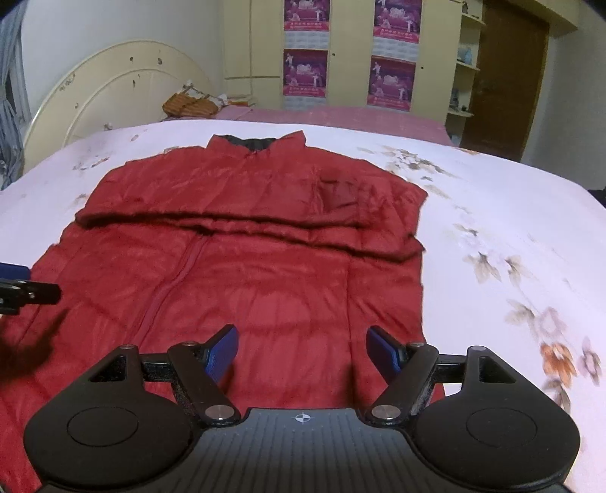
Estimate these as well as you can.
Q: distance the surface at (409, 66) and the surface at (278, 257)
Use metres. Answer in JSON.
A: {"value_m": 2.457}
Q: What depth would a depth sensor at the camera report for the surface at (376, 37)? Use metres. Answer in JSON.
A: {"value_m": 1.728}
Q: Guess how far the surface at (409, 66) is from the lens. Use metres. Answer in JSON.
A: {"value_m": 1.840}
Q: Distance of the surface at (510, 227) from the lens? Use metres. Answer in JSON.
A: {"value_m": 0.357}
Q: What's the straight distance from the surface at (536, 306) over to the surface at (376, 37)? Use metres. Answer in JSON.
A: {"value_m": 2.440}
